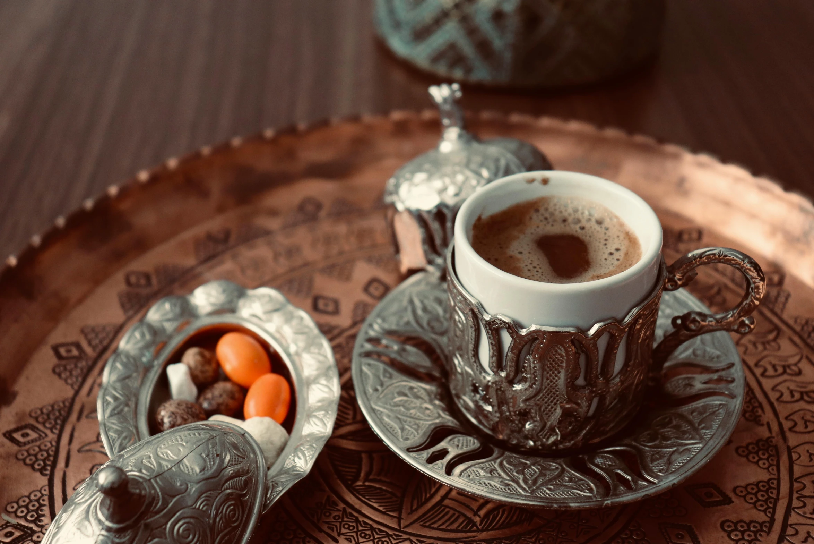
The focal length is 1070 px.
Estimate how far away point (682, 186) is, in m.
0.435
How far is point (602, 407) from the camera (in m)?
0.322
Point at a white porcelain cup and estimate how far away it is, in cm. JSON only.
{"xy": [568, 327], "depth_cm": 29.9}
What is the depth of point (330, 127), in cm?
47.2
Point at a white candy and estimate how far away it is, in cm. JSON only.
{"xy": [261, 435], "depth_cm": 32.5}
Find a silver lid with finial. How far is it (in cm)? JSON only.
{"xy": [448, 181], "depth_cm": 38.4}
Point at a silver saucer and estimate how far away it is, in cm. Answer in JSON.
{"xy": [518, 476], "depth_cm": 31.4}
